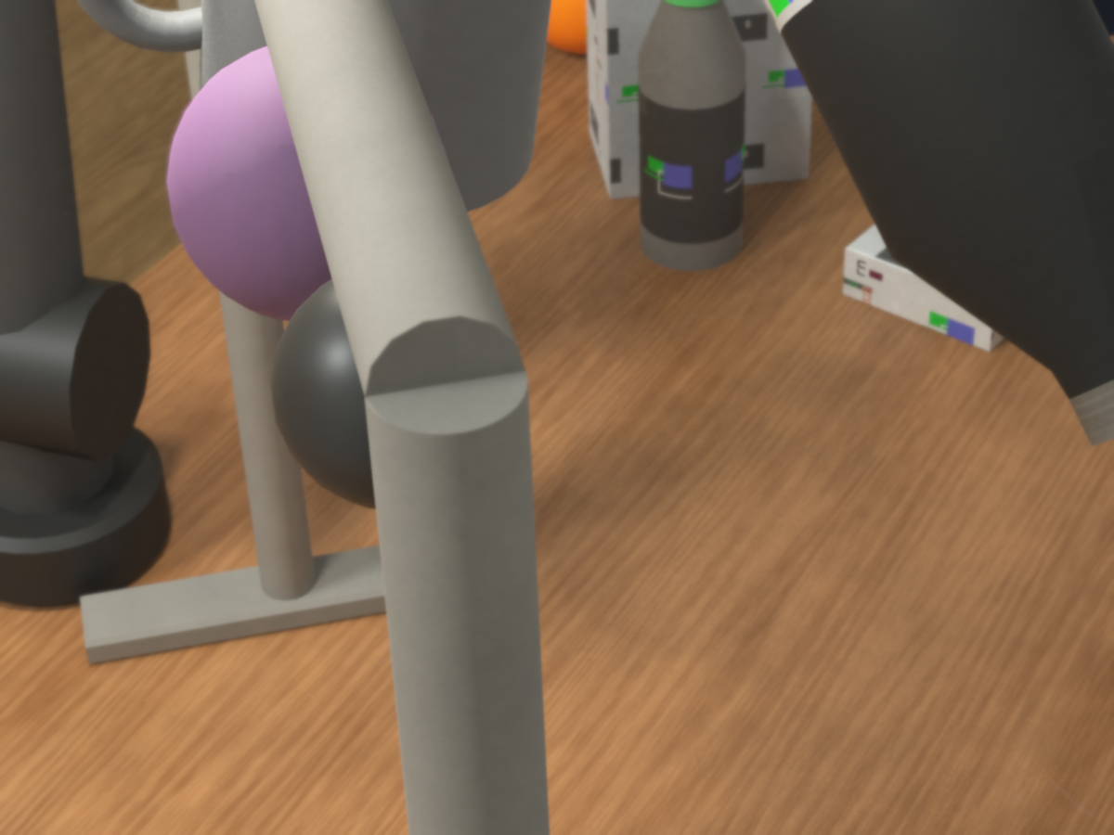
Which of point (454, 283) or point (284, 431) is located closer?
point (454, 283)

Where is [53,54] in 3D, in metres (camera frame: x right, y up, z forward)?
(-0.179, 0.129, 0.844)

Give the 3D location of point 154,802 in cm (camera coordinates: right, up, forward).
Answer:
(-14.4, -13.8, 85.0)

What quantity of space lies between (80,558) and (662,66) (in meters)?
0.338

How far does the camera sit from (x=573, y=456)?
100.1 centimetres

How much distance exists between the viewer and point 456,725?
1.071ft

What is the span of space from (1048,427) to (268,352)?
0.351m

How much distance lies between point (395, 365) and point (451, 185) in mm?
40

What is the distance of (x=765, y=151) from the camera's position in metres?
1.155

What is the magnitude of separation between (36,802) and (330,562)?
151 millimetres

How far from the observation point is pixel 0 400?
0.882 meters

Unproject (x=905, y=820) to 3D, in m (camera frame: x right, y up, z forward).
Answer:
(0.122, -0.141, 0.832)

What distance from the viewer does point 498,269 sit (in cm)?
111.4

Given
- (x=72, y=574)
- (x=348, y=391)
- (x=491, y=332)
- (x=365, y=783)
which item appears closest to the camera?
(x=491, y=332)

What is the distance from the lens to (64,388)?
87.1 centimetres

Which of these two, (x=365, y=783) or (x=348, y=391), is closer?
(x=348, y=391)

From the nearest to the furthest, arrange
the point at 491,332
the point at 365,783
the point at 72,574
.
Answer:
the point at 491,332, the point at 365,783, the point at 72,574

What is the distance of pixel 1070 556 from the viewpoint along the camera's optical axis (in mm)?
941

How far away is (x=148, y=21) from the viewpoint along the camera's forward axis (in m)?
0.573

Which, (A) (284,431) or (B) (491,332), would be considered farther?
(A) (284,431)

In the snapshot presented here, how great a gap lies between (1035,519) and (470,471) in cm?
69.1

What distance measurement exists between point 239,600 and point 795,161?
0.394 metres

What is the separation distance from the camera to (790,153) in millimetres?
1158
